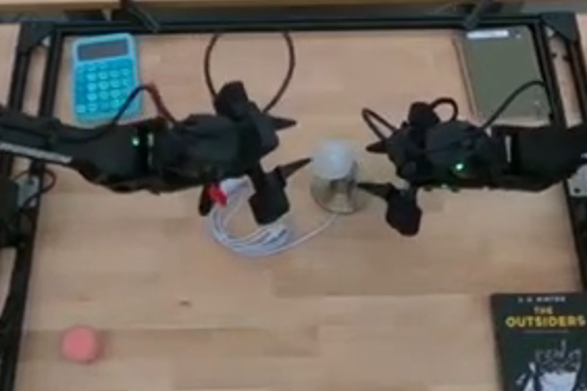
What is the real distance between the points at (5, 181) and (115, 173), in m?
0.246
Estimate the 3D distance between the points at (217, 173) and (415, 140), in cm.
26.5
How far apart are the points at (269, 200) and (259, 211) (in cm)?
2.8
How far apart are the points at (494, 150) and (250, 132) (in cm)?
30.2
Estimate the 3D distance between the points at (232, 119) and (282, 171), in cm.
9.6
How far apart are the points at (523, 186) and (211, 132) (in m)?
0.390
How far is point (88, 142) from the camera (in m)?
0.749
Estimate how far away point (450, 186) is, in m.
0.895
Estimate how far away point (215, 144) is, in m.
0.737
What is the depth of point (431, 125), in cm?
95.9
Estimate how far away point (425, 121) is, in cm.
94.4
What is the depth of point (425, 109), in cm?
95.2
